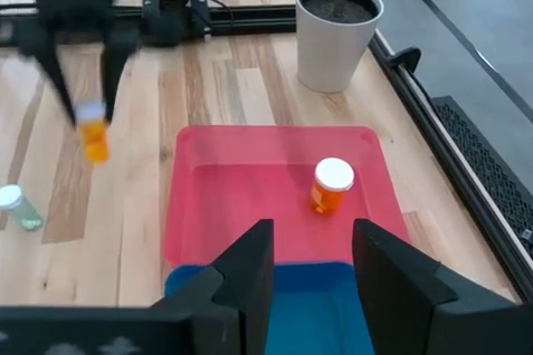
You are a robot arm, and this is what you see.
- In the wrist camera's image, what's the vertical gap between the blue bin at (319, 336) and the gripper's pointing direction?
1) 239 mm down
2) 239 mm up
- 1
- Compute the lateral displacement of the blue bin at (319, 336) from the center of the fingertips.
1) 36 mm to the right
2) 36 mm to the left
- 1
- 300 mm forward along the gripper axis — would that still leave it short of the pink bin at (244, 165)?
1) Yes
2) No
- 1
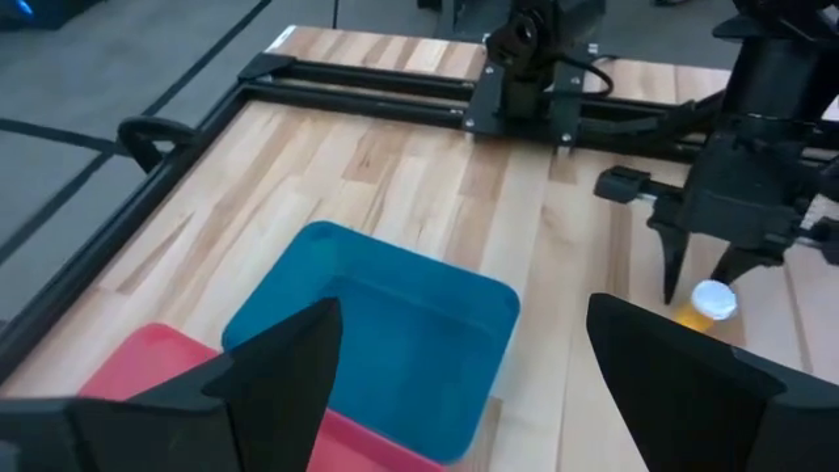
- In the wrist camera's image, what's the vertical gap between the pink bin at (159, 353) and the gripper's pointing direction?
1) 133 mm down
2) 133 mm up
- 1
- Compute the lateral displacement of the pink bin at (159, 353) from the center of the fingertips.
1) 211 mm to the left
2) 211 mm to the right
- 1
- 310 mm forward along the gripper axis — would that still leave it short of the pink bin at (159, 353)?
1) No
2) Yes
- 1
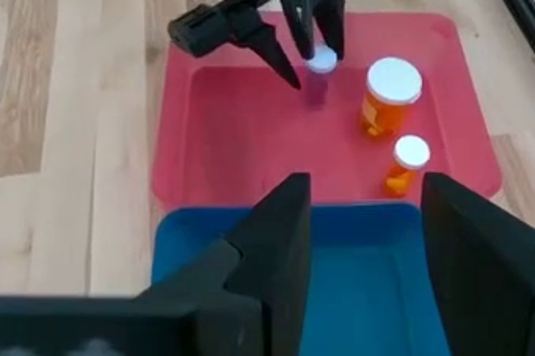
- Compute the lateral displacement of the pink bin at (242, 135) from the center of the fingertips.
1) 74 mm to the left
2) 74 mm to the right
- 1
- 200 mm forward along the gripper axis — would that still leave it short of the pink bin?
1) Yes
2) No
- 1
